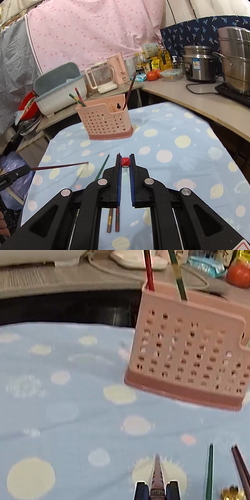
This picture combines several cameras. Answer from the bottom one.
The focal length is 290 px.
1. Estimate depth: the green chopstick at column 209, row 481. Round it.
Approximately 12 inches.
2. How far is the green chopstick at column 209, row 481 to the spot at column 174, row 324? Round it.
Around 8 inches, point to point.
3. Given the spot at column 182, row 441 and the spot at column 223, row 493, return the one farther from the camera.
The spot at column 182, row 441 lies farther out.
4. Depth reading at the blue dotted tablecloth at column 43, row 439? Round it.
Around 13 inches.
